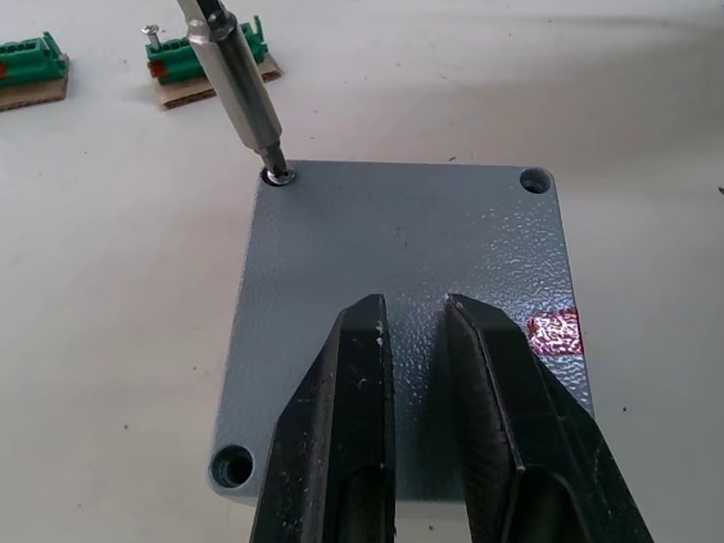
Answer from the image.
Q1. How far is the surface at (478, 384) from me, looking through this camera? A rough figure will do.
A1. The distance from the camera to the surface at (478, 384) is 0.07 metres.

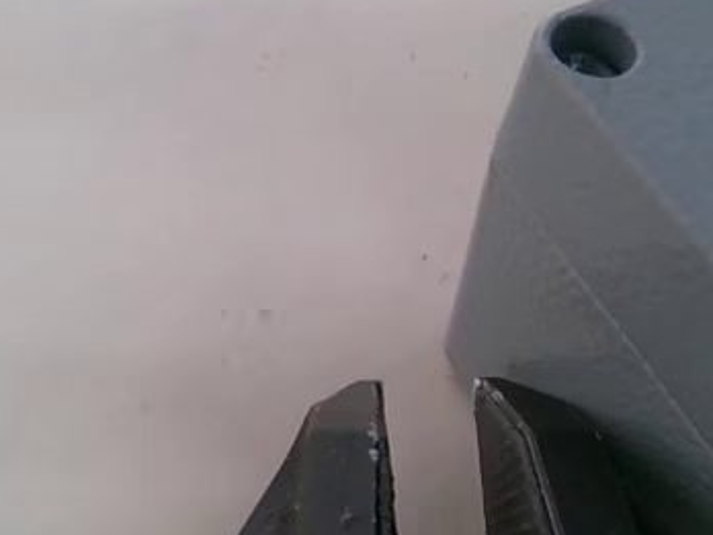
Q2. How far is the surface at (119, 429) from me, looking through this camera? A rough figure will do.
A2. The distance from the camera to the surface at (119, 429) is 0.11 metres.

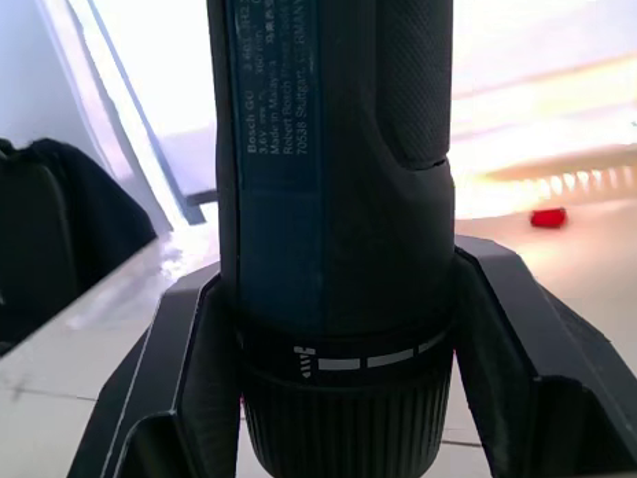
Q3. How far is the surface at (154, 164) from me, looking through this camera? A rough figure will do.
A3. The distance from the camera to the surface at (154, 164) is 1.13 metres.

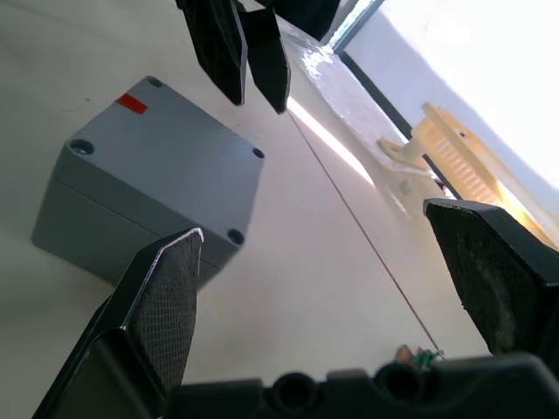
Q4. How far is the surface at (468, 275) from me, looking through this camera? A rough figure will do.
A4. The distance from the camera to the surface at (468, 275) is 0.08 metres.

